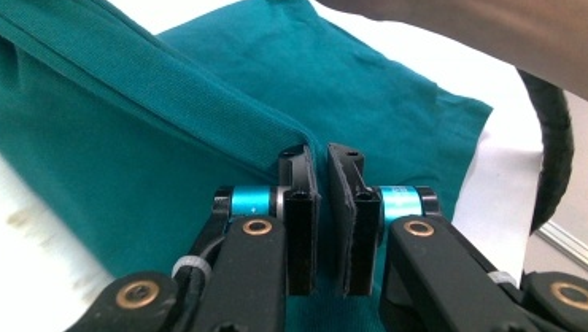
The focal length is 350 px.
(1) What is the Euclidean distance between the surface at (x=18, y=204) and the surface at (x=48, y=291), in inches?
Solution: I get 1.8 inches.
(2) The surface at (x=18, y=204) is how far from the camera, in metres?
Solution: I'd say 0.150 metres.
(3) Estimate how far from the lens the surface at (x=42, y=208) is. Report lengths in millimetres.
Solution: 152 millimetres or so.
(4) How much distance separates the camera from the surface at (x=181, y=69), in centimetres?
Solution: Close to 11.2 centimetres.
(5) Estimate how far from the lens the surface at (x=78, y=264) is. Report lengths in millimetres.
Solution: That's 140 millimetres.
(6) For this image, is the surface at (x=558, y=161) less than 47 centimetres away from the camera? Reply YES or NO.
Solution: YES
